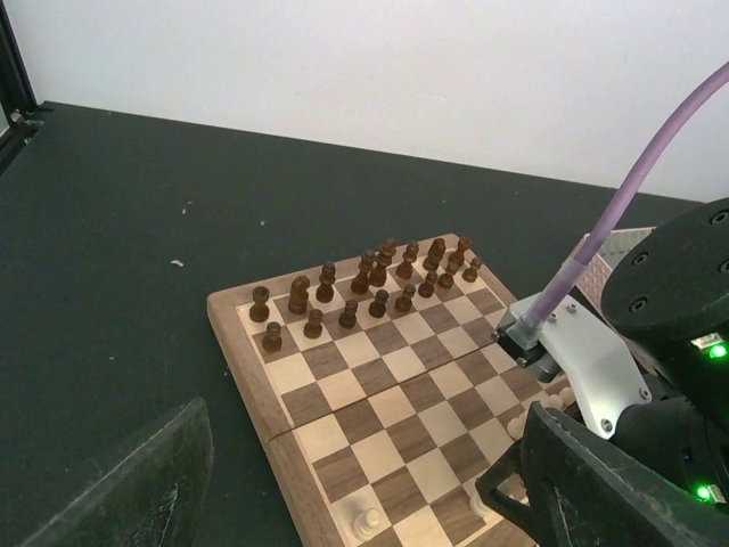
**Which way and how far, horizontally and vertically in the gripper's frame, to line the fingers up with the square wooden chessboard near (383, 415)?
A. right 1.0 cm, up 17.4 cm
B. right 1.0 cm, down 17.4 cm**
B. right 1.0 cm, down 17.4 cm

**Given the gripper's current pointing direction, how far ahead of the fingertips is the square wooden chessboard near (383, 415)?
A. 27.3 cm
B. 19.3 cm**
B. 19.3 cm

